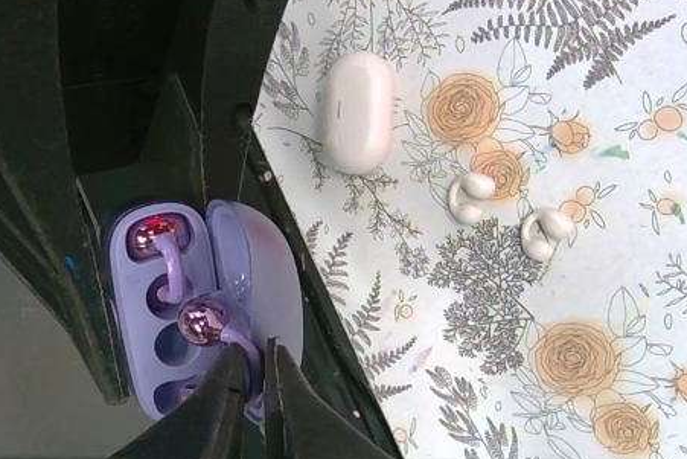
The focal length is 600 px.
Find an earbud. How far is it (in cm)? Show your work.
Position in the image: (476, 185)
Edges: (456, 219), (480, 174)
Apparent span = √((480 − 456)² + (219 − 174)²) = 51 px
Actual span ≈ 2.6 cm
Distance = focal length × actual span / apparent span = 600 × 2.6 / 51 = 30.6 cm
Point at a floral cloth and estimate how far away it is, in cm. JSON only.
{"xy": [562, 43], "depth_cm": 30.8}
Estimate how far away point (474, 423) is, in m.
0.335
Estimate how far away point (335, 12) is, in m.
0.354
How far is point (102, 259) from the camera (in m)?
0.157
